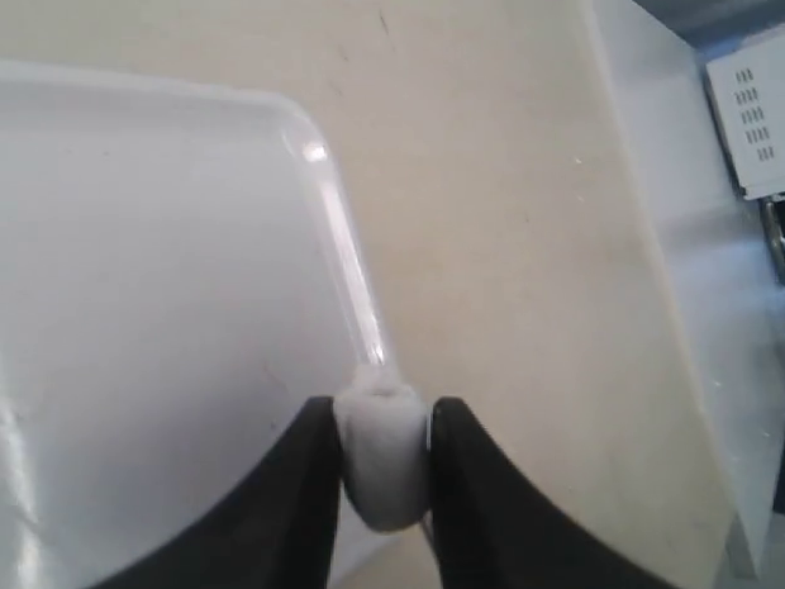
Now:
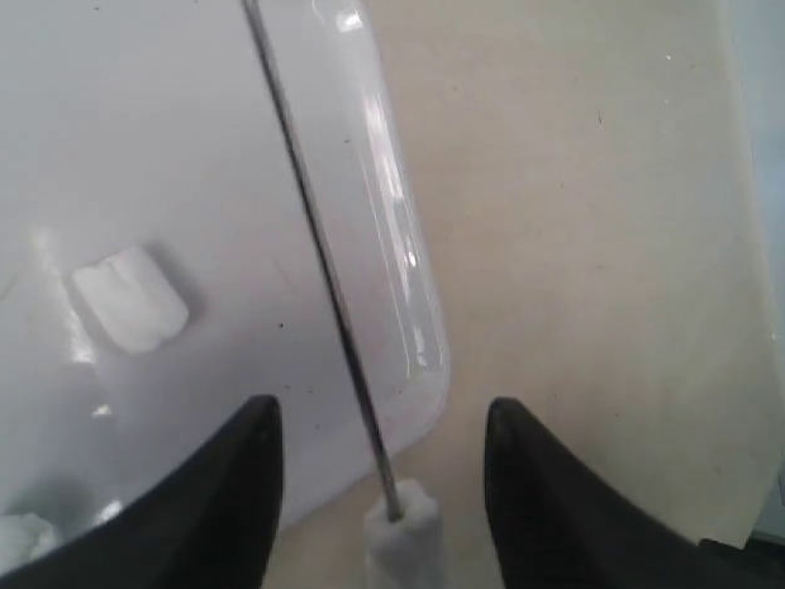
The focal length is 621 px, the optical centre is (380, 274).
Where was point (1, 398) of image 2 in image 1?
[34, 508]
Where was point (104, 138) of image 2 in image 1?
[117, 266]
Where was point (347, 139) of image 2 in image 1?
[318, 251]
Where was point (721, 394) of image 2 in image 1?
[660, 463]
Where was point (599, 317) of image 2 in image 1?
[545, 396]
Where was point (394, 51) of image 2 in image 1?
[351, 173]
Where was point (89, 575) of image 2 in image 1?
on the gripper
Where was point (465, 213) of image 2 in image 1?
[421, 309]
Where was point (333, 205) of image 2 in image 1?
[310, 310]
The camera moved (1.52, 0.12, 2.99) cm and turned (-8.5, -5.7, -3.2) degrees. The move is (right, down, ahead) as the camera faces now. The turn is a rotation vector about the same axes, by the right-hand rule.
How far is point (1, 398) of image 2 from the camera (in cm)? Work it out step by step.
Match in image 1: (34, 508)
Lens distortion: small
With the camera's turn undone = (34, 508) rotated by (8.5, 5.7, 3.2) degrees = (114, 383)
Parallax in x = 114 - 1 = 113 px
Pixels from centre = 114 - 380 = -266 px
Depth = (focal length * move right - pixels from centre * move ahead) / parallax = (621 * 1.52 - (-266) * 2.99) / 113 = (943.92 - (-795.34)) / 113 = 1739.26 / 113 = 15.4 cm
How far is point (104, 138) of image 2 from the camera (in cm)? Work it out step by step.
Match in image 1: (117, 266)
Lens distortion: small
With the camera's turn undone = (117, 266) rotated by (8.5, 5.7, 3.2) degrees = (187, 162)
Parallax in x = 187 - 104 = 83 px
Pixels from centre = 187 - 380 = -193 px
Depth = (focal length * move right - pixels from centre * move ahead) / parallax = (621 * 1.52 - (-193) * 2.99) / 83 = (943.92 - (-577.07)) / 83 = 1520.99 / 83 = 18.3 cm
